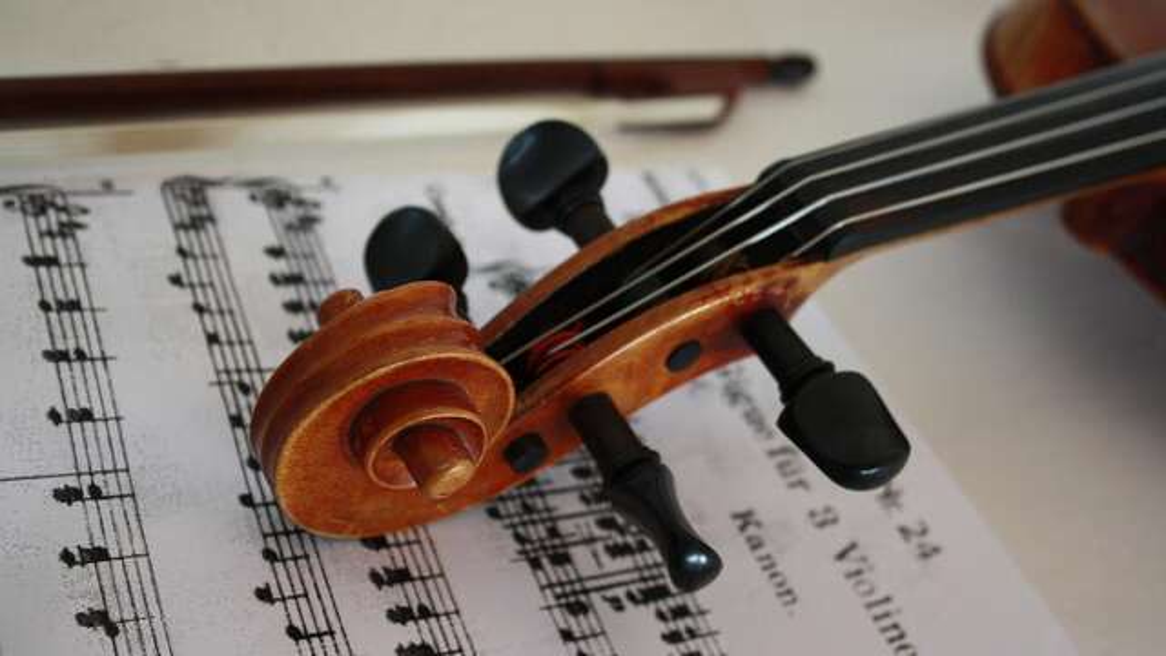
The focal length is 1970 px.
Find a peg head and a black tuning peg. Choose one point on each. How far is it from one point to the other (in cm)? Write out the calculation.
Peg head: pixel (846, 430), depth ≈ 33.6 cm
Black tuning peg: pixel (644, 491), depth ≈ 33.7 cm
Offset across the image ≈ 3.6 cm
Depth offset = 33.7 - 33.6 = 0.1 cm
Distance = √(offset across the image² + depth offset²) = √(3.6² + 0.1²) = 3.6 cm
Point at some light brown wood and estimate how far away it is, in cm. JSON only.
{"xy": [449, 430], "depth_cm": 32.6}
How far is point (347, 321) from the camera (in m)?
0.32
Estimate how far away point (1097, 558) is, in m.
0.41
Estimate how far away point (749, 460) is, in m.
0.41
